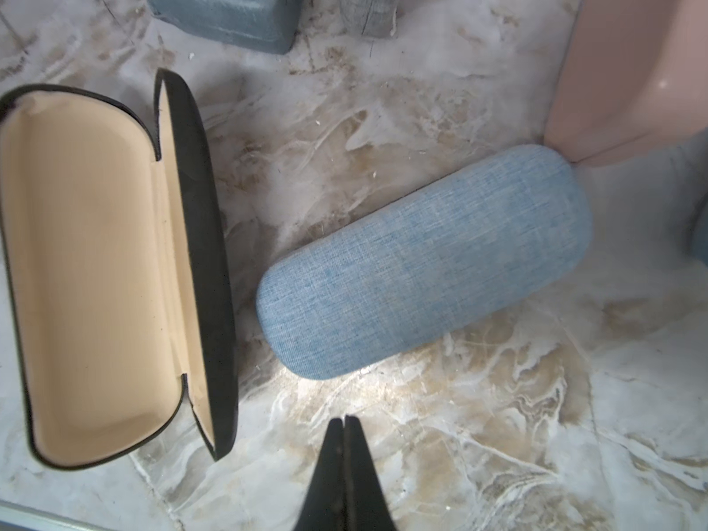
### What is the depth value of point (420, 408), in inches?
6.8 in

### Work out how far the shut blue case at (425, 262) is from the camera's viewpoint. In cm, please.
12.9 cm

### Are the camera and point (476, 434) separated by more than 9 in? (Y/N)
N

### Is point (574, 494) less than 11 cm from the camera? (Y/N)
N

